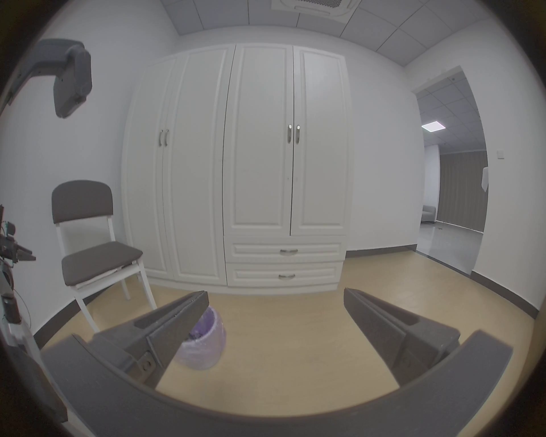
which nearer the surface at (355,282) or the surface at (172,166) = the surface at (172,166)
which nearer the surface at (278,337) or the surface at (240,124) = the surface at (278,337)
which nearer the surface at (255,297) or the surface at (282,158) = the surface at (282,158)
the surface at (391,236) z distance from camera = 154.2 cm
